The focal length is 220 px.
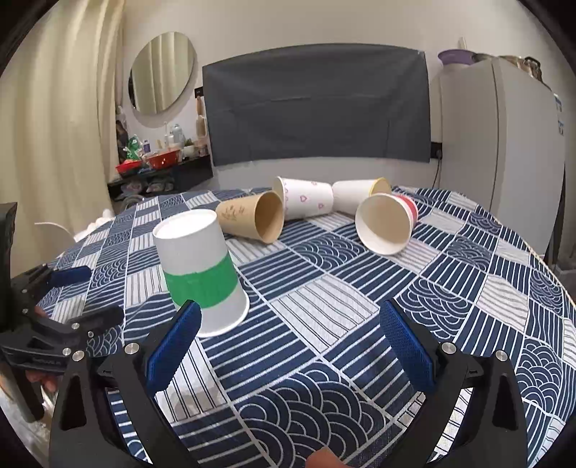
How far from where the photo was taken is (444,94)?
67.9 cm

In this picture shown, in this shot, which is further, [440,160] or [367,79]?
[440,160]

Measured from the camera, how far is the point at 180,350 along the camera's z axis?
0.083 meters

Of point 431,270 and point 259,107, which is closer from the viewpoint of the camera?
point 431,270

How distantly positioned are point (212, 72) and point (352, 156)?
0.870 meters

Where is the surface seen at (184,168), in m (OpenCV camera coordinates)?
(-0.492, -0.343, 0.949)

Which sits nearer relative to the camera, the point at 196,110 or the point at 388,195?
the point at 388,195

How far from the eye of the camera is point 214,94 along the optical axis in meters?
0.947

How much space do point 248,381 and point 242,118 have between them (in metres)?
1.130

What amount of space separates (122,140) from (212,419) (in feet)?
5.435

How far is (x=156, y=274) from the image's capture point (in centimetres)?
24.8

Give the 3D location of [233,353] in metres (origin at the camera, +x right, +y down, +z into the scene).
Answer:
(-0.041, 0.087, 0.150)

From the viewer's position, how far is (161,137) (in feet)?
3.579

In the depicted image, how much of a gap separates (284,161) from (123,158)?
1090mm

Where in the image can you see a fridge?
[504, 144]

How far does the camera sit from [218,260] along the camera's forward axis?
15.6 centimetres

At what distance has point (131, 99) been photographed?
1.014 metres

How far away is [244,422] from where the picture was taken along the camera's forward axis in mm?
100
